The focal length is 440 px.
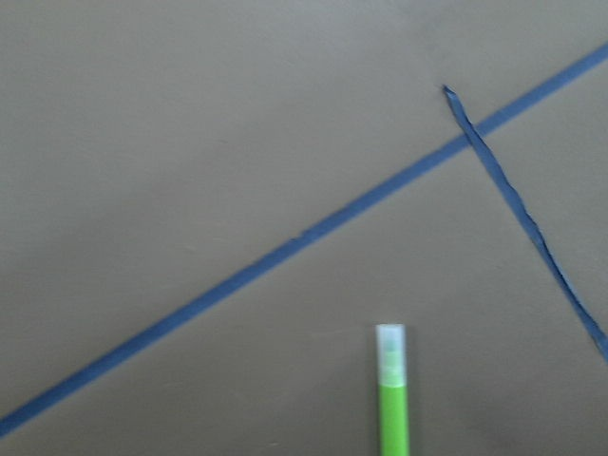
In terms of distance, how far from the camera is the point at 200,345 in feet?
0.895

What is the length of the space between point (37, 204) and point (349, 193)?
194 millimetres

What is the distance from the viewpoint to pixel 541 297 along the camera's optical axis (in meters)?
0.291

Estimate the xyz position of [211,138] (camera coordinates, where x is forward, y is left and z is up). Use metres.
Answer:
(0.282, 0.059, 0.059)

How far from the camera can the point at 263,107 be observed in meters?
0.286

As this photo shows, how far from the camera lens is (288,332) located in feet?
0.910

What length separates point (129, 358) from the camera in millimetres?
269

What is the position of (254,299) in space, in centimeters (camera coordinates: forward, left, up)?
(27.7, 3.2, -4.3)

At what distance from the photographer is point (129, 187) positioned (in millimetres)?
276

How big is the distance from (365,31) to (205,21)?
10.5 centimetres

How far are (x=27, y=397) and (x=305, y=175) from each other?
0.708 feet

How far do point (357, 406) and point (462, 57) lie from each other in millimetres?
240

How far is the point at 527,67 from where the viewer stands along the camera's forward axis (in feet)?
0.989

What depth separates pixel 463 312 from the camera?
287 mm

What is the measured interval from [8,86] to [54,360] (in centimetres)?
17.2

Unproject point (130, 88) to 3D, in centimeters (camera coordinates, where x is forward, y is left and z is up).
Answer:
(28.0, 11.0, 9.0)

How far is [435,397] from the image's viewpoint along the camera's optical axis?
28.1 centimetres

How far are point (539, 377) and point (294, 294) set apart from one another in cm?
16.8

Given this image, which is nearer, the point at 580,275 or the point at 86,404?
the point at 86,404

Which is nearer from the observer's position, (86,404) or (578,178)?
(86,404)

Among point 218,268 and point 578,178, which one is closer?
point 218,268
